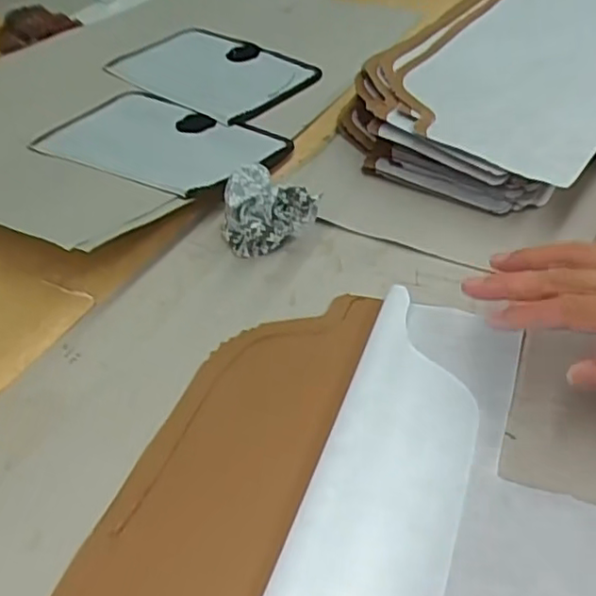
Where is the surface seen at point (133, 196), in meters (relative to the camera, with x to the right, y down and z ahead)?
(-0.130, -0.080, 0.506)

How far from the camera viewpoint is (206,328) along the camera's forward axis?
0.433 meters

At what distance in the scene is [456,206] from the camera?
49.1cm

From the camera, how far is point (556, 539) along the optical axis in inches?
12.13

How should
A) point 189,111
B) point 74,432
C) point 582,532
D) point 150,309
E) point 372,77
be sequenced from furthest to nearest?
point 189,111, point 372,77, point 150,309, point 74,432, point 582,532

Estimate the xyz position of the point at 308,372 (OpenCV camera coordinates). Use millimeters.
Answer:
(7, 47, 402)

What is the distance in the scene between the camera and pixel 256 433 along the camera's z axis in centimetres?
37.8

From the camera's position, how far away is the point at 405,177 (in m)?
0.517

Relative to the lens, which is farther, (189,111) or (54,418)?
(189,111)

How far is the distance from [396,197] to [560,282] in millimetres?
198

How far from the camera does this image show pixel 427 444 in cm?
34.8

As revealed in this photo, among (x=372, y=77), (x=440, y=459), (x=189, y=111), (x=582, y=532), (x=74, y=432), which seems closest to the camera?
(x=582, y=532)

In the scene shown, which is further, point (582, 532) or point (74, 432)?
point (74, 432)

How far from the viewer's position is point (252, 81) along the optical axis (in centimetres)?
68.4

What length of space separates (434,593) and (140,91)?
0.559 meters

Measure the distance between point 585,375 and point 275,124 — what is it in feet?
1.247

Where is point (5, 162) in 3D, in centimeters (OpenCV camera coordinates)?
(-26.0, -12.0, 56.8)

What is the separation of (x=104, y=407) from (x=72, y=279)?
12.0 centimetres

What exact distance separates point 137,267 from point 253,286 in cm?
9.4

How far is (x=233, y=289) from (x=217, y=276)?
1.9 cm

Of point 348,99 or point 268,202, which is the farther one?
point 348,99

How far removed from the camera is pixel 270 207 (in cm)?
47.1

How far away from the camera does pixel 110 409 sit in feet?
1.299
